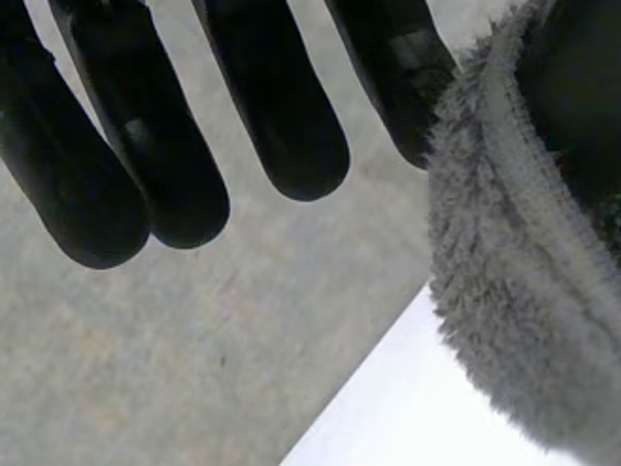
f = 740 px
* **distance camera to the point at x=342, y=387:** 681 mm
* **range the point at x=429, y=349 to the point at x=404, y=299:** 132 mm
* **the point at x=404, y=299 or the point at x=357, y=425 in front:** The point at x=357, y=425
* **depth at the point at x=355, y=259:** 706 mm
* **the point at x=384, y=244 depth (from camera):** 716 mm
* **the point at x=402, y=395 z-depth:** 559 mm
